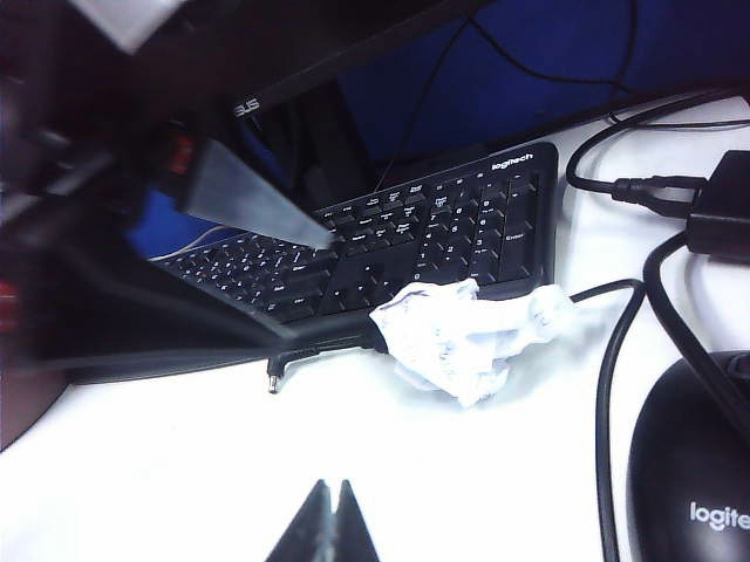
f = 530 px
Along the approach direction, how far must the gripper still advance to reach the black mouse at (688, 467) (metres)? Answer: 0.040 metres
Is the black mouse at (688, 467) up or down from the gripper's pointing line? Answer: Down
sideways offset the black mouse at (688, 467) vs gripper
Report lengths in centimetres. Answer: Right 9.4 centimetres
